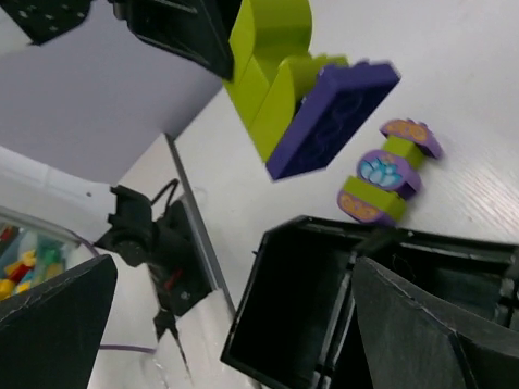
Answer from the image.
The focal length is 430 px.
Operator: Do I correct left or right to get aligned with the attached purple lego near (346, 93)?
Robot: Right
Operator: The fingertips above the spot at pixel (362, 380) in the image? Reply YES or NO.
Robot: YES
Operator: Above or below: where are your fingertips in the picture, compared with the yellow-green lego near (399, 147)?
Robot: Below
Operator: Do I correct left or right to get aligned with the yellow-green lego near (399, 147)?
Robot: Right
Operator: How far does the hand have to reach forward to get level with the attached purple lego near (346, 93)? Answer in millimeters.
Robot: 48mm
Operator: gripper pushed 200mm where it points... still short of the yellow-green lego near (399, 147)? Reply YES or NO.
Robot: YES
